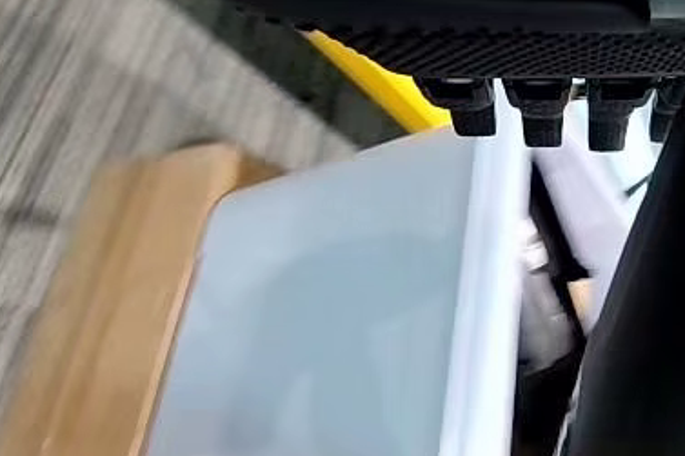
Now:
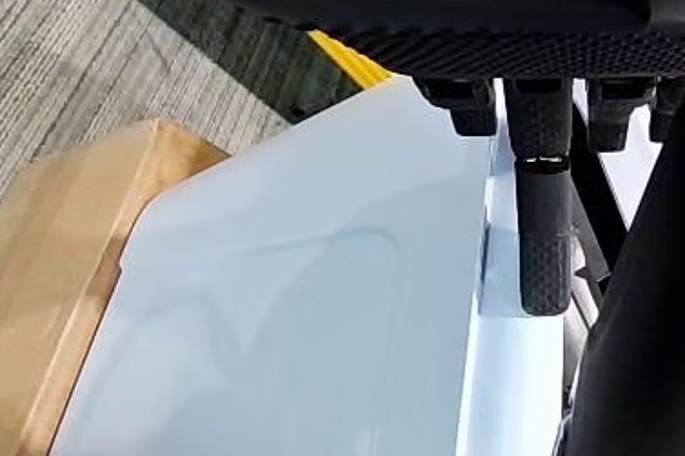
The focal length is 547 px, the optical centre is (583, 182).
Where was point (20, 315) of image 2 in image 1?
[128, 292]
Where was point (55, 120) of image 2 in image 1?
[119, 122]
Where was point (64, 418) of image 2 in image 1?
[174, 369]
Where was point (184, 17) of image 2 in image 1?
[215, 22]
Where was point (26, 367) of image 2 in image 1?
[141, 333]
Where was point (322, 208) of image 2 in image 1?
[356, 242]
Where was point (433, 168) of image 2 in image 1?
[431, 228]
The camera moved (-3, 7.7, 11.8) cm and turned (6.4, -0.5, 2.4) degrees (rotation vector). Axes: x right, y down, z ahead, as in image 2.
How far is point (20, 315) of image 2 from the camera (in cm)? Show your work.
In image 1: (128, 292)
Lens distortion: too large to triangulate
Depth ≈ 32.2 cm
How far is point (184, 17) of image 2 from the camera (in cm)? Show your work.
In image 1: (215, 22)
Lens distortion: small
Corrected for the turn = (215, 22) rotated by (-6.4, 0.5, -2.4) degrees = (226, 102)
Shift in y = 102 - 17 = 85 px
Pixels from centre = 102 - 182 = -80 px
Depth = (focal length × move down - pixels from centre × move ahead) / shift = (547 × 7.7 - (-80) × 11.8) / 85 = (4211.9 - (-944)) / 85 = 5155.9 / 85 = 60.7 cm
